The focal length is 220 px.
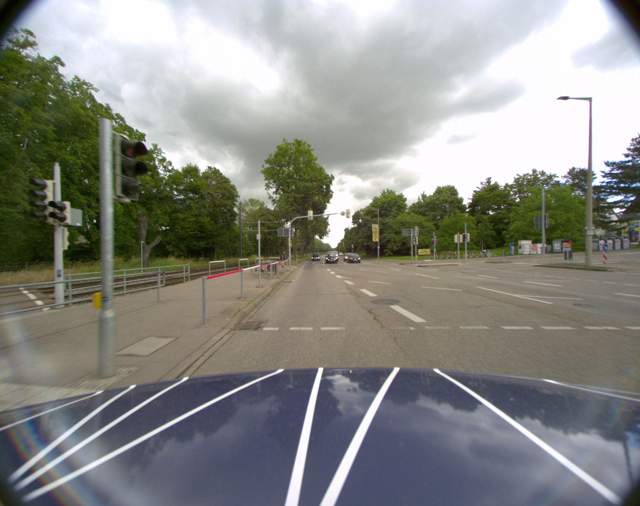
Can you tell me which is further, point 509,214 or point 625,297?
point 509,214

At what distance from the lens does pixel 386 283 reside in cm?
1065

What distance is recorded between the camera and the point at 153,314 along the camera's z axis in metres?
5.94

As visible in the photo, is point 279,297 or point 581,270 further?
point 581,270

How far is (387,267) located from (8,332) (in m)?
19.3

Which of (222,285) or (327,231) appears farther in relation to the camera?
(327,231)

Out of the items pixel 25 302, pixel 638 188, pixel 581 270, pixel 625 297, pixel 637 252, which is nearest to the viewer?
pixel 625 297

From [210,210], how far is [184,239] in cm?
503

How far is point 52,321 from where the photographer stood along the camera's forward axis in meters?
5.42

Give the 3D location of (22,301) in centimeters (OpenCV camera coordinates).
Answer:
(-1050, 161, 789)

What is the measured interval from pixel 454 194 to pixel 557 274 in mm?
44995

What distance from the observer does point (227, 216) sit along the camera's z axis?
36.7 meters

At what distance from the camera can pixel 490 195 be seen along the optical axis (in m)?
49.3

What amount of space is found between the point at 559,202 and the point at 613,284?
34.9m

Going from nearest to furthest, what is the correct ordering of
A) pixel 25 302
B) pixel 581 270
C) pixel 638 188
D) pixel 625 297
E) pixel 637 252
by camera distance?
pixel 625 297
pixel 25 302
pixel 581 270
pixel 637 252
pixel 638 188

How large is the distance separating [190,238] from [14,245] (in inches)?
562

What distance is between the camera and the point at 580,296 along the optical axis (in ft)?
23.2

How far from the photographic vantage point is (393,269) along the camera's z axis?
18127mm

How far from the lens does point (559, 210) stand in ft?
106

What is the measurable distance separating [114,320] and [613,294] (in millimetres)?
14256

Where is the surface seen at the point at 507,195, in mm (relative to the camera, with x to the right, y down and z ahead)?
(38571, -12447, 46690)

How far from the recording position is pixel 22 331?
15.3ft

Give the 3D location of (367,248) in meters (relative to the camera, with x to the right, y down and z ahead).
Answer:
(14.30, -2.11, 69.86)
